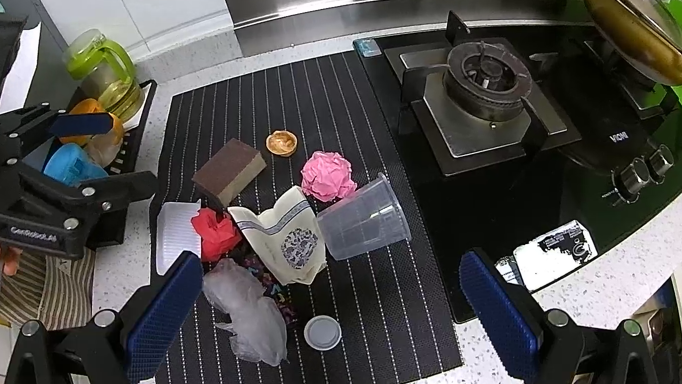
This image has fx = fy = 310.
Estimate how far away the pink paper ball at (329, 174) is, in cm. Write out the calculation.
Real size ~ 5.5 cm
Edges: (302, 190), (350, 163)
Apparent size = sqrt((350 - 302)**2 + (190 - 163)**2) = 55 px
Depth = focal length * real size / apparent size = 310 * 5.5 / 55 = 31.0 cm
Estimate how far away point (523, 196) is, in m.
0.28
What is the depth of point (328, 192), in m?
0.30
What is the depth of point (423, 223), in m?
0.29
